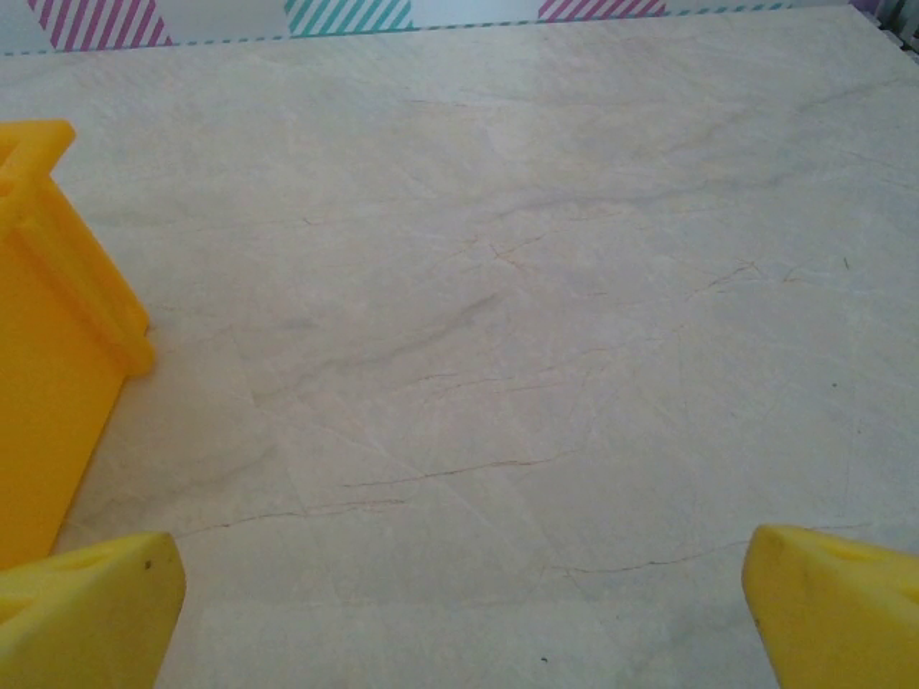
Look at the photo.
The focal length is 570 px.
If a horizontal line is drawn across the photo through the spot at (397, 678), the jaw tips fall above it.
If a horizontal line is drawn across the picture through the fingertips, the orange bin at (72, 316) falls above it.
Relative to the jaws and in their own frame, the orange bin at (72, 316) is 116 mm to the left, 7 mm up and 86 mm forward.
